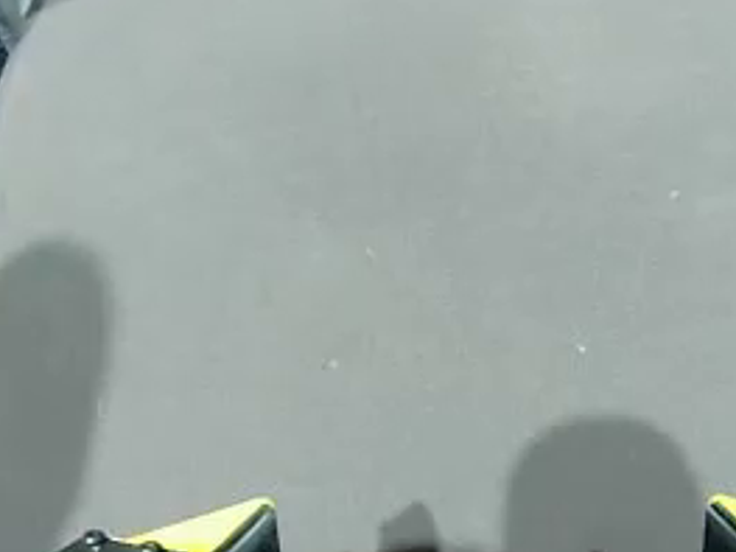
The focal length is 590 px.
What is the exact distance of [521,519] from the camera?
0.197 m

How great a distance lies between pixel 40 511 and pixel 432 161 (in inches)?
10.01

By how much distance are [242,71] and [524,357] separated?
0.233 metres

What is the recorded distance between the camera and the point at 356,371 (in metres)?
0.237

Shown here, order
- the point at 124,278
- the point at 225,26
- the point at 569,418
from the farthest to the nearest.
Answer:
the point at 225,26, the point at 124,278, the point at 569,418

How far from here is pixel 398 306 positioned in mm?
245

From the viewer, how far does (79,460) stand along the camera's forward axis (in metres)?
0.246

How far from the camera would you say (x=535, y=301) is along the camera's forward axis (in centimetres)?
23.3

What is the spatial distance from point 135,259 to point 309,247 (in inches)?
3.75

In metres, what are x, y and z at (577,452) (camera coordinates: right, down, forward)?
(0.076, 0.066, 0.203)

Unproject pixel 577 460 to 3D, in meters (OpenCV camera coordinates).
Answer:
(0.076, 0.069, 0.201)

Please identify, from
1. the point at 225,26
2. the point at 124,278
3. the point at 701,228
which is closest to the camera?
the point at 701,228

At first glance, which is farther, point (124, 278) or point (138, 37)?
point (138, 37)

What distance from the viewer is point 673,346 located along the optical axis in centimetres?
21.2

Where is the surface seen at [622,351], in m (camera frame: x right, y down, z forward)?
(0.099, 0.030, 0.216)

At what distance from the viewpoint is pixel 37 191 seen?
33.2cm

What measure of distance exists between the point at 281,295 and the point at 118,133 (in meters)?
0.169

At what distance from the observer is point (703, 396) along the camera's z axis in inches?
7.85

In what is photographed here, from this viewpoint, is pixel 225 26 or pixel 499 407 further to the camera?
pixel 225 26

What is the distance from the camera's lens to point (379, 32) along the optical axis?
32.6 centimetres

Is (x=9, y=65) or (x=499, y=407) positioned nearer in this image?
(x=499, y=407)

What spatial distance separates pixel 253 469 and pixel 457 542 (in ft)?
0.281

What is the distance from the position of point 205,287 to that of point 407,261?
0.095 m
